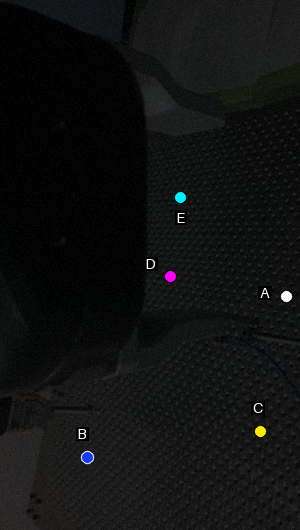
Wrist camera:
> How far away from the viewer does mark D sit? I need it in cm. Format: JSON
{"estimate_cm": 88.2}
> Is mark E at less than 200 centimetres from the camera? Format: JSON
{"estimate": true}
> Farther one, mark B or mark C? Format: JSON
{"estimate": "mark B"}
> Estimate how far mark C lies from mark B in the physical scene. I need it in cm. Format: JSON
{"estimate_cm": 41.9}
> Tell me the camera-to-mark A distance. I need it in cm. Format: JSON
{"estimate_cm": 67.2}
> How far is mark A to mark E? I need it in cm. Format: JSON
{"estimate_cm": 30.4}
